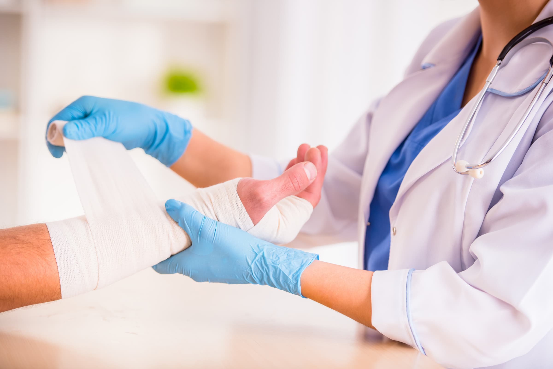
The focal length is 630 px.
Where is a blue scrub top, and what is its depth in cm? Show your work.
Position in the image: (406, 159)
Opposite edges: (364, 267), (480, 36)
Apparent span = √((480 - 364)² + (267 - 36)²) = 258 px
Physical span ≈ 36.3 cm
Depth = focal length · physical span / apparent span = 630 · 36.3 / 258 = 88.6 cm
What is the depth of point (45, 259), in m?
0.704
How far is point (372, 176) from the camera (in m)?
0.886
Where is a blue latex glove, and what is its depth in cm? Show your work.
Position in the image: (231, 254)
Opposite edges: (167, 213), (300, 274)
Apparent span = √((300 - 167)² + (274 - 213)²) = 146 px
Physical span ≈ 17.2 cm
Depth = focal length · physical span / apparent span = 630 · 17.2 / 146 = 74.2 cm
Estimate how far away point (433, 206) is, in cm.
76.4
